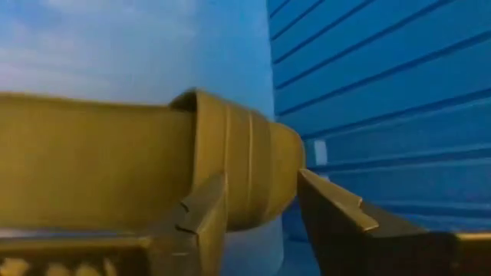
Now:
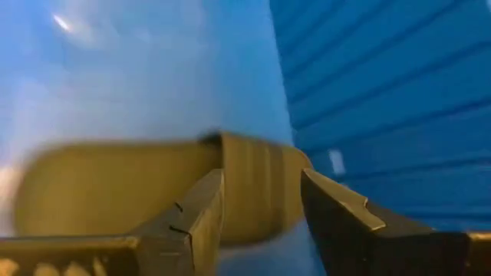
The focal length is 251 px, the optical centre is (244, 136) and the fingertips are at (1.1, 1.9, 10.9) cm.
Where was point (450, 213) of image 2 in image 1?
[440, 207]
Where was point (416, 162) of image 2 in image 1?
[408, 153]
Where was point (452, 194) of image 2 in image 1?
[444, 187]
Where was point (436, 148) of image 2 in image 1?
[432, 139]
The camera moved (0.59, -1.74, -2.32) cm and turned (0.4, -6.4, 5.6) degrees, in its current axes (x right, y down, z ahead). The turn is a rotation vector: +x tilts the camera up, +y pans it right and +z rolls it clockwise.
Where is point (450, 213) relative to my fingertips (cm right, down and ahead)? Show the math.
Same point in image 1: (440, 207)
Lens distortion: small
Corrected for the turn = (440, 207) rotated by (-0.4, 6.4, -5.6) degrees = (497, 193)
Shift in x = 497 - 450 = 47 px
Pixels from centre = 497 - 244 = 253 px
Depth = (focal length * move right - pixels from centre * move ahead) / shift = (251 * 0.59 - 253 * (-2.32)) / 47 = (148.09 - (-586.96)) / 47 = 735.05 / 47 = 15.6 cm
Right of the camera ~ 13.0 cm
Down from the camera ~ 4.9 cm
Offset = (right, down, depth) - fingertips = (13.0, 4.9, 15.6) - (1.1, 1.9, 10.9) = (11.9, 3.0, 4.7) cm
Would closing now pinch that exact spot? no
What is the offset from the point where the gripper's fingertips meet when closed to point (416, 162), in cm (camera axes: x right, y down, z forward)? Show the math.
Same point in image 1: (408, 153)
Lens distortion: small
Corrected for the turn = (408, 153) rotated by (-0.4, 6.4, -5.6) degrees = (452, 137)
Shift in x = 452 - 416 = 36 px
Pixels from centre = 452 - 244 = 208 px
Depth = (focal length * move right - pixels from centre * move ahead) / shift = (251 * 0.59 - 208 * (-2.32)) / 36 = (148.09 - (-482.56)) / 36 = 630.65 / 36 = 17.5 cm
Right of the camera = (x - centre x) * depth / focal length = (416 - 244) * 17.5 / 251 = 12.0 cm
Down from the camera = (y - centre y) * depth / focal length = (162 - 136) * 17.5 / 251 = 1.8 cm
Offset = (right, down, depth) - fingertips = (12.0, 1.8, 17.5) - (1.1, 1.9, 10.9) = (10.9, -0.1, 6.6) cm
Would closing now pinch that exact spot? no
